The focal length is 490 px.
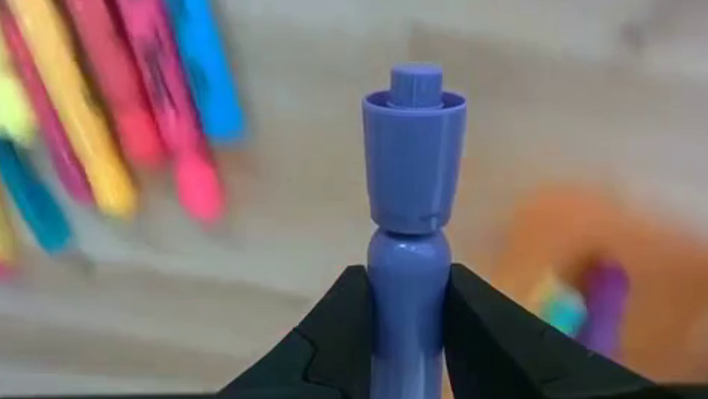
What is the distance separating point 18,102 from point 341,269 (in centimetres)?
15.7

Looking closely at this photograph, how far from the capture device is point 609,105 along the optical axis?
205mm

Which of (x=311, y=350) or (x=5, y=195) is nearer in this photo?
(x=311, y=350)

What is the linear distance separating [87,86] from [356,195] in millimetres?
122

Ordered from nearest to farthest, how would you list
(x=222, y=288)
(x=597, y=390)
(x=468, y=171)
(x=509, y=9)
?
(x=597, y=390) < (x=509, y=9) < (x=468, y=171) < (x=222, y=288)

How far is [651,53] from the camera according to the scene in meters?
0.197

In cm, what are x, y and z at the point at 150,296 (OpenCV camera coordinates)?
(-10.4, 4.9, 25.1)

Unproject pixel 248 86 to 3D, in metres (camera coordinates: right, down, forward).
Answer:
(-0.046, -0.049, 0.214)

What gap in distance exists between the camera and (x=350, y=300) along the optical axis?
0.285 ft

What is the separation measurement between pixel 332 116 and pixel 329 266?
7.3 centimetres

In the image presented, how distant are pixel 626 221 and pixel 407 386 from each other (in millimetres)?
171

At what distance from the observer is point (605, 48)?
19.8 cm

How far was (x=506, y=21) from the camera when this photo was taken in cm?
19.8

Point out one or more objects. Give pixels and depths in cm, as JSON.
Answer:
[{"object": "purple marker", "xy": [411, 165], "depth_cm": 8.6}]

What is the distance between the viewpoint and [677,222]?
21.9cm

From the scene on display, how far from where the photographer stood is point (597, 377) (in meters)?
0.060

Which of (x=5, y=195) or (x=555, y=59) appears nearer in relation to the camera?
(x=555, y=59)

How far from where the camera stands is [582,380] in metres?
0.060
